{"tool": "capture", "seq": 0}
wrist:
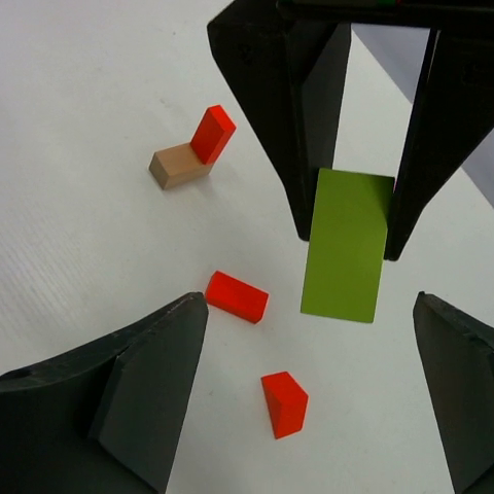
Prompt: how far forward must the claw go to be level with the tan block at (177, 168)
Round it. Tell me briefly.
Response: 19cm from the fingertips.

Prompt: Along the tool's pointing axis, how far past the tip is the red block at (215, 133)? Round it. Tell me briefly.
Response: 20cm more.

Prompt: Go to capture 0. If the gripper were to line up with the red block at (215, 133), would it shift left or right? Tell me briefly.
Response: The red block at (215, 133)? left.

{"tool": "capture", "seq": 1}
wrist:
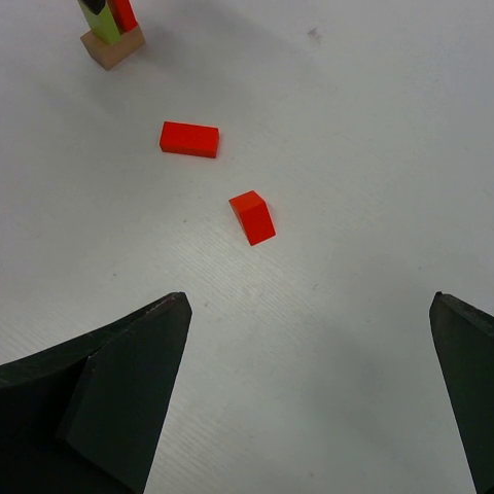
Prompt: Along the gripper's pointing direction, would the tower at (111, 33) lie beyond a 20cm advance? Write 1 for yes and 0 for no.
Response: 1

